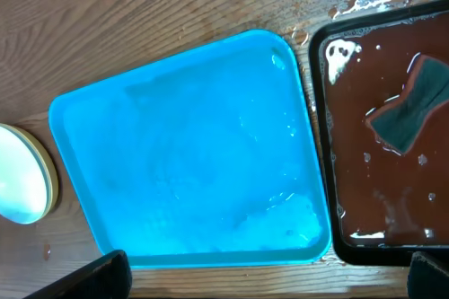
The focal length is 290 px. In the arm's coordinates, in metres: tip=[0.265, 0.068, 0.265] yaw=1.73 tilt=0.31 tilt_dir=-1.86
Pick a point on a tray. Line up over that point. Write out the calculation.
Tray: pixel (189, 153)
Spot straight below the gripper: (332, 125)
Gap right in the image ≈ -0.197 m
Gap up in the image ≈ -0.051 m
Image right, in the arm's axes = (cos(yaw), sin(yaw)) = (cos(1.73), sin(1.73)) = (-0.159, 0.987)
Image up, in the arm's axes = (-sin(yaw), cos(yaw)) = (-0.987, -0.159)
Move = gap right × image right + gap up × image up = -0.197 × (-0.159, 0.987) + (-0.051) × (-0.987, -0.159) = (0.082, -0.186) m
Goal = tip + move = (0.265, 0.068) + (0.082, -0.186) = (0.347, -0.118) m
Length of the move = √(0.082² + (-0.186)²) = 0.203 m
Lined up to begin with (within 0.02 m)? 0.203 ≥ 0.02, so no
